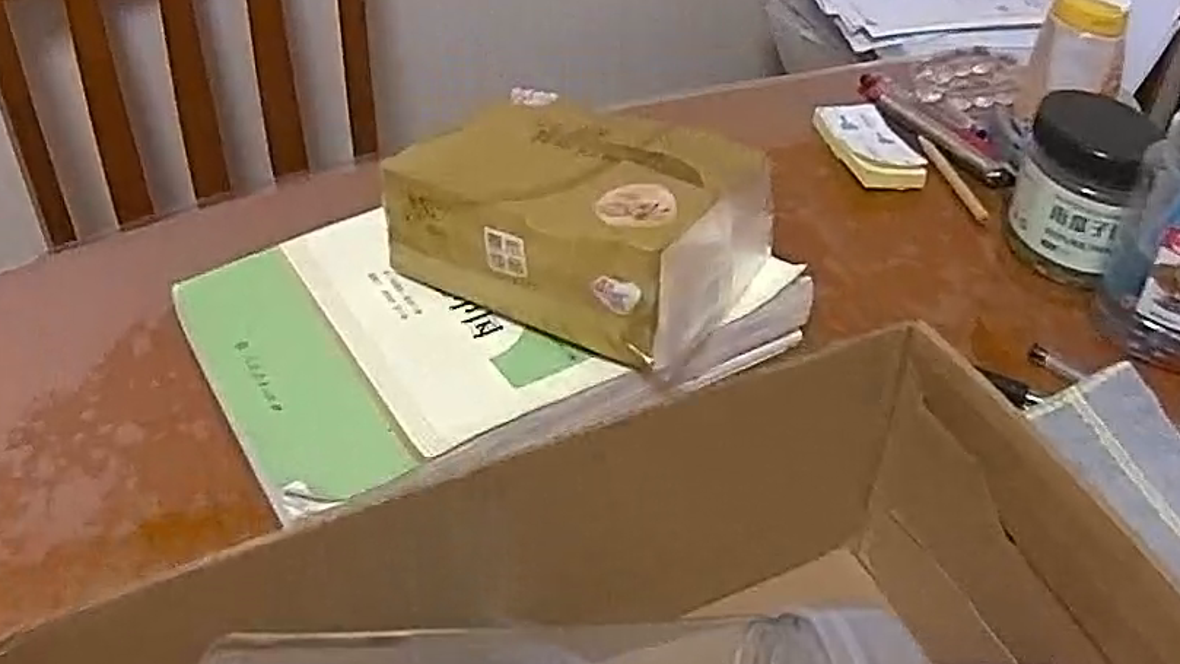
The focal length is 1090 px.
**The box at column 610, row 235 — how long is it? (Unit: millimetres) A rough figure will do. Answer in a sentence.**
My estimate is 140 millimeters.

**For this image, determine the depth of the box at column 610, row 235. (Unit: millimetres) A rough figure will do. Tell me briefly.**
Approximately 343 millimeters.

